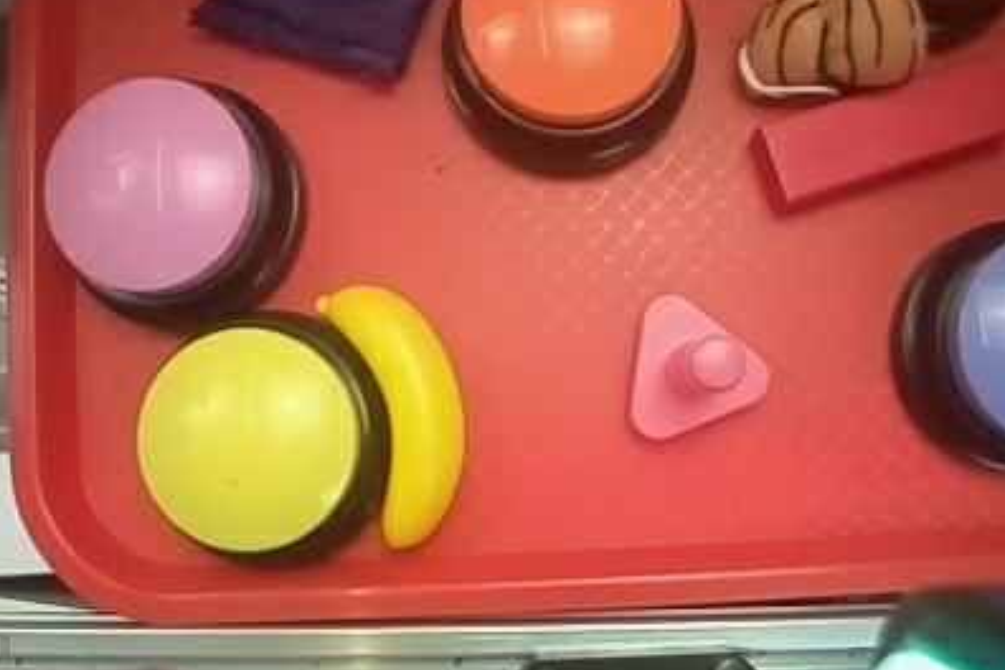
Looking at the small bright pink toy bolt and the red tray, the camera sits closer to the small bright pink toy bolt.
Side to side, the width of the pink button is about seven centimetres.
